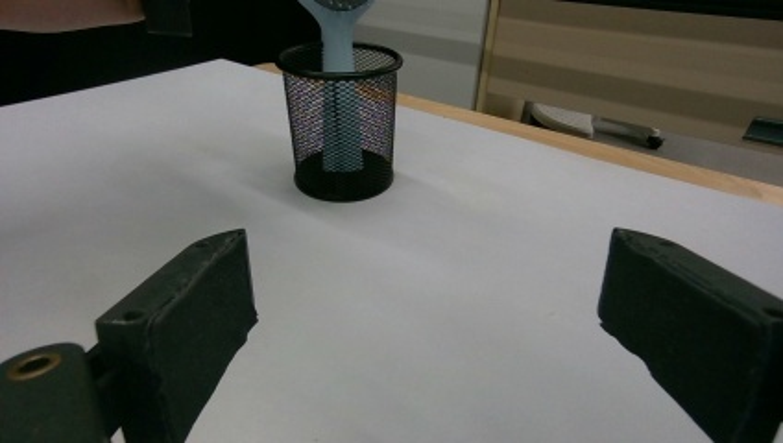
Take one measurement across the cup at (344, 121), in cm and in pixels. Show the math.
True span ≈ 7.5 cm
Edges: (290, 121), (394, 121)
Apparent span = 394 − 290 = 104 px
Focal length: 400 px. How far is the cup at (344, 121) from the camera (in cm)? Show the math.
Distance from the camera = focal length × true span ÷ apparent span = 400 × 7.5 ÷ 104 = 28.8 cm
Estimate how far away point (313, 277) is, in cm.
24.1
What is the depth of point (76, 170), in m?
0.34
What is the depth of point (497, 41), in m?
1.38
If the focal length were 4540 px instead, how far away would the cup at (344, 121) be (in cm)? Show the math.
Distance from the camera = focal length × true span ÷ apparent span = 4540 × 7.5 ÷ 104 = 327.4 cm
